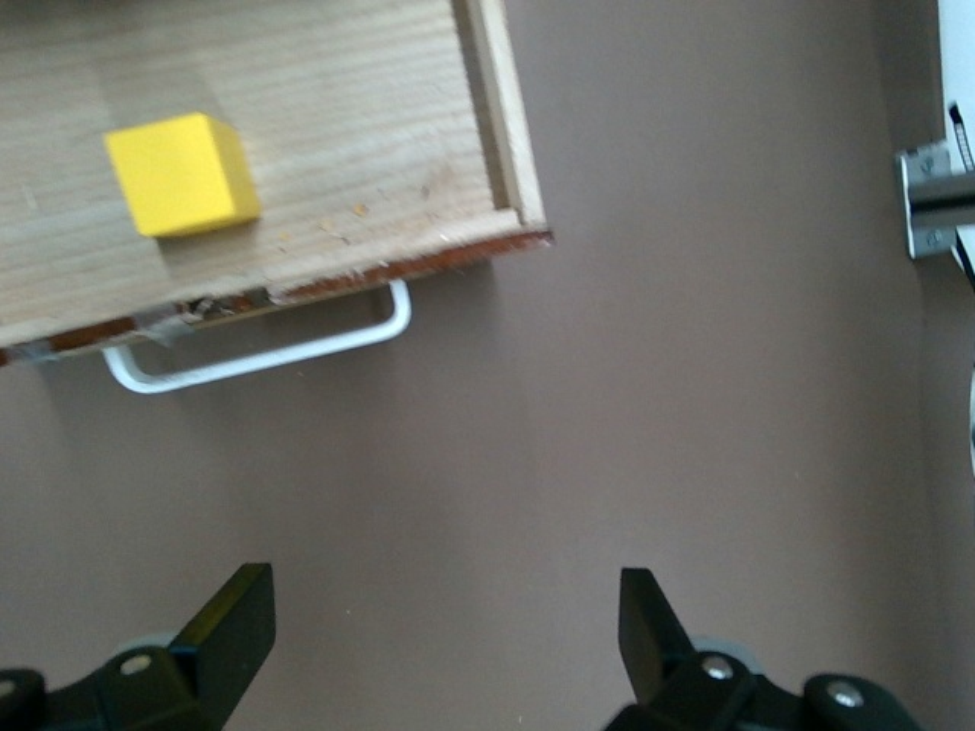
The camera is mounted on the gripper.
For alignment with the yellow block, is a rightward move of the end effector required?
no

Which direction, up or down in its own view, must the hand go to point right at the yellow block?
up

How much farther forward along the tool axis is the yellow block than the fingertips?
around 13.7 cm

